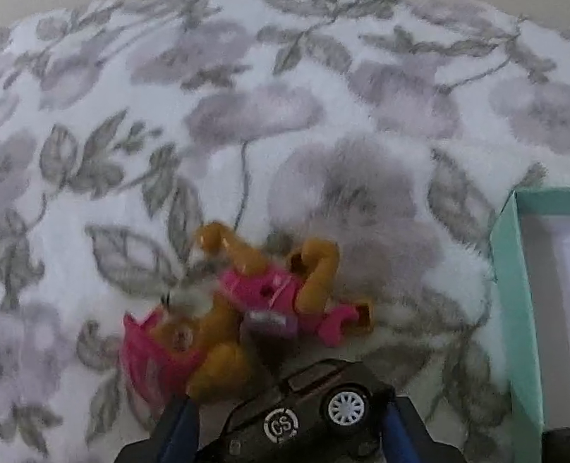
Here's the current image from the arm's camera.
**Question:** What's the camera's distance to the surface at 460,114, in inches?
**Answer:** Approximately 7.7 in.

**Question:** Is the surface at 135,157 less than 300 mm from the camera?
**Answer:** Yes.

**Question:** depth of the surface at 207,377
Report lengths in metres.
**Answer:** Approximately 0.119 m.

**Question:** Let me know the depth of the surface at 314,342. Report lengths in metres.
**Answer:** Approximately 0.146 m.

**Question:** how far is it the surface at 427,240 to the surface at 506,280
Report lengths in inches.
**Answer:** Approximately 1.4 in.

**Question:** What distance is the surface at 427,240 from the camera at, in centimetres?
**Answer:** Approximately 16.3 cm.

